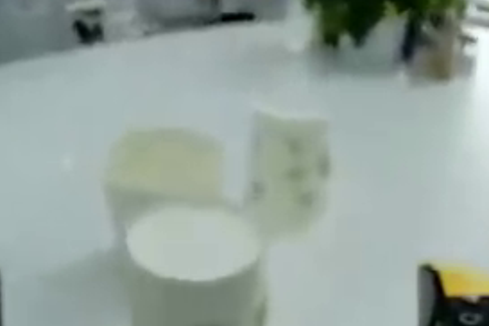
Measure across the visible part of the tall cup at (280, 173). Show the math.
True size ~ 5.9 cm
Opposite edges: (249, 172), (329, 177)
Apparent size = sqrt((329 - 249)**2 + (177 - 172)**2) = 80 px
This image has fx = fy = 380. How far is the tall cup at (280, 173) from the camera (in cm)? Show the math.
Depth = focal length * true size / apparent size = 380 * 5.9 / 80 = 28.0 cm
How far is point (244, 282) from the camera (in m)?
0.12
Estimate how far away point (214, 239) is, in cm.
14.0
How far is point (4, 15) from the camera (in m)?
0.88
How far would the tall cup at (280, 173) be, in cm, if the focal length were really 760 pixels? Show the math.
Depth = focal length * true size / apparent size = 760 * 5.9 / 80 = 56.0 cm
